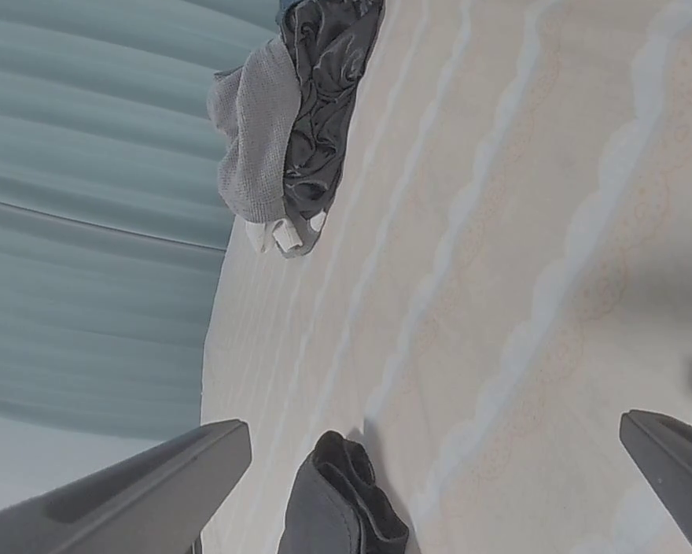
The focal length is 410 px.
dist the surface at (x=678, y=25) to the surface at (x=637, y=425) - 5.1 inches.
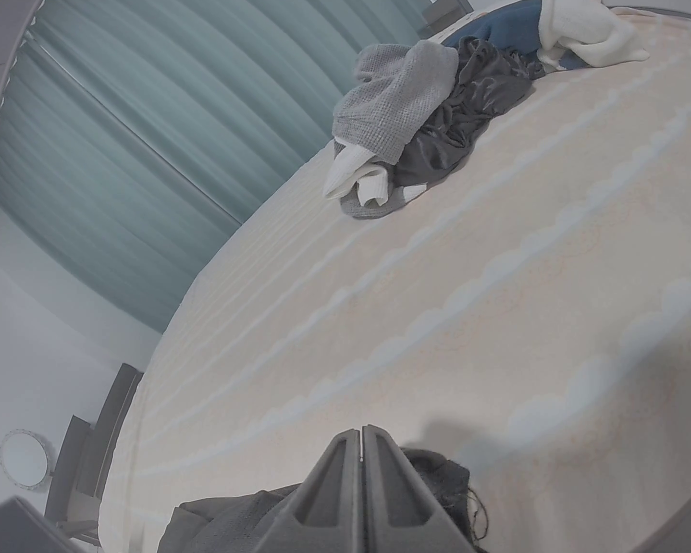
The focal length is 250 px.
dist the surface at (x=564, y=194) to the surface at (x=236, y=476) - 12.7 inches.
